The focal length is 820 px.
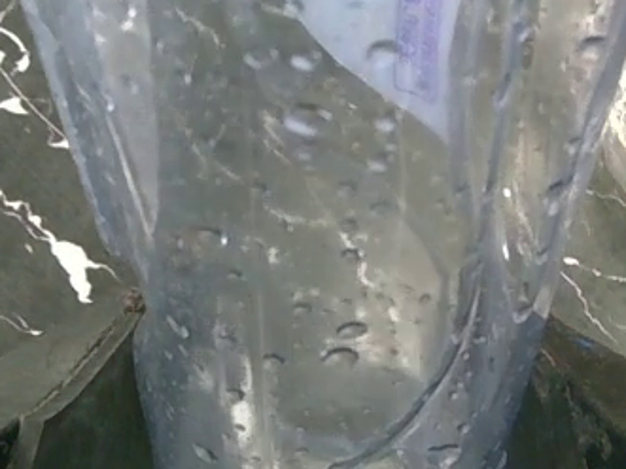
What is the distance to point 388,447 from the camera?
0.346 ft

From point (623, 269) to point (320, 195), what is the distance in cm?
24.7

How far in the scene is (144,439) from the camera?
0.119 metres

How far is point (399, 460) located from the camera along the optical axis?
4.21 inches

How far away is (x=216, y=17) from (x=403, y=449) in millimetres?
60

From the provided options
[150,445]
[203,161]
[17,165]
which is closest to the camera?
[203,161]

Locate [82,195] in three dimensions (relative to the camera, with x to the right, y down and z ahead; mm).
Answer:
(-97, -17, 350)

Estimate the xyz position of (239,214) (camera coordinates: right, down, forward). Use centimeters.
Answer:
(-0.8, -0.2, 8.8)

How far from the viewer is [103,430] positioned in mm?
99

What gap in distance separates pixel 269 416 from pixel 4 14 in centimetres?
32.9

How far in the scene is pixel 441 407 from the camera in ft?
0.340

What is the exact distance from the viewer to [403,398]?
0.333 feet

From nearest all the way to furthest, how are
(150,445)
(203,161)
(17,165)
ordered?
(203,161)
(150,445)
(17,165)

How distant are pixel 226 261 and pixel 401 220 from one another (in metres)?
0.020

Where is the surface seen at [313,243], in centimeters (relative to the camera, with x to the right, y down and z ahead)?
(0.0, 0.1, 8.9)

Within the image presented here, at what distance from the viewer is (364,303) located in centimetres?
9.3

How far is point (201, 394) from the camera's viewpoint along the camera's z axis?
0.347 ft

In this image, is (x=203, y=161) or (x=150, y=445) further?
(x=150, y=445)

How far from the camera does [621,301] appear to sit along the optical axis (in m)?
0.302

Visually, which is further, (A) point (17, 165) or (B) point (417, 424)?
(A) point (17, 165)

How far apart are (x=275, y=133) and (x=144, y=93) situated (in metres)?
0.014

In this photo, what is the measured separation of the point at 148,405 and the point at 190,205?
0.043 metres
